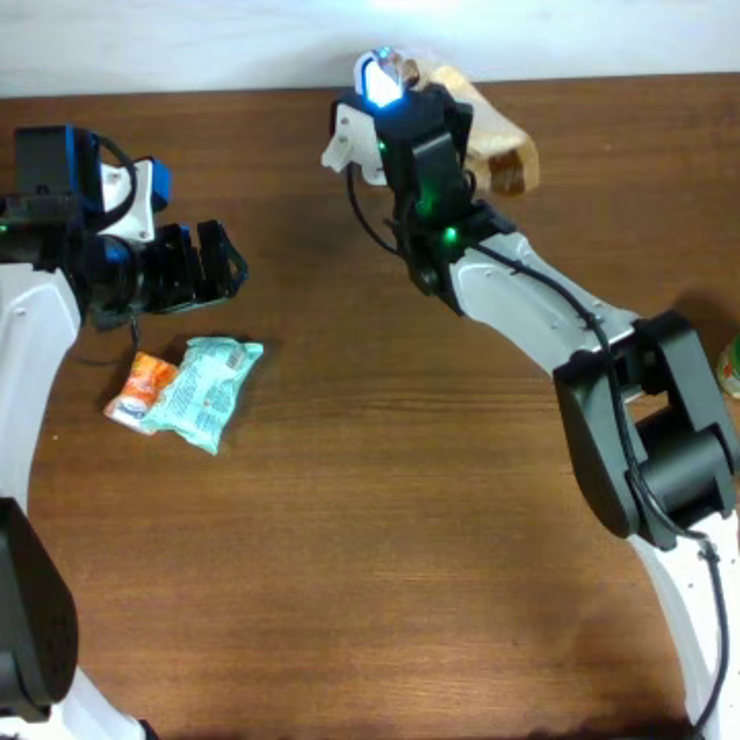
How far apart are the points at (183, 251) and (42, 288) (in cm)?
20.1
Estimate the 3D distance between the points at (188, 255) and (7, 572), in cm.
36.2
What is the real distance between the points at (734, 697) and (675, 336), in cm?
26.8
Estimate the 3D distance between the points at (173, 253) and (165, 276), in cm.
2.0
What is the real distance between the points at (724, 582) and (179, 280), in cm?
46.6
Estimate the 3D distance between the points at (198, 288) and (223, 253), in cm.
3.6
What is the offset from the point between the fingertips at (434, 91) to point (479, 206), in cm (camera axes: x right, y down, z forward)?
3.2, 14.1, -14.7
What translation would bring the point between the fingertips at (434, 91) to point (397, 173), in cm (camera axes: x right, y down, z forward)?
-3.8, 11.9, -17.4
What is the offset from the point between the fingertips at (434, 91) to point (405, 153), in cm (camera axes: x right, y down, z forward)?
-3.1, 10.8, -19.9
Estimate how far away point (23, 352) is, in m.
0.532
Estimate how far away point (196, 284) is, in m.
0.756
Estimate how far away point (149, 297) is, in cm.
75.1
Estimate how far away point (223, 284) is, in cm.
76.6
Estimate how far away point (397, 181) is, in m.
0.773
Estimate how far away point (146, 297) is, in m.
0.748
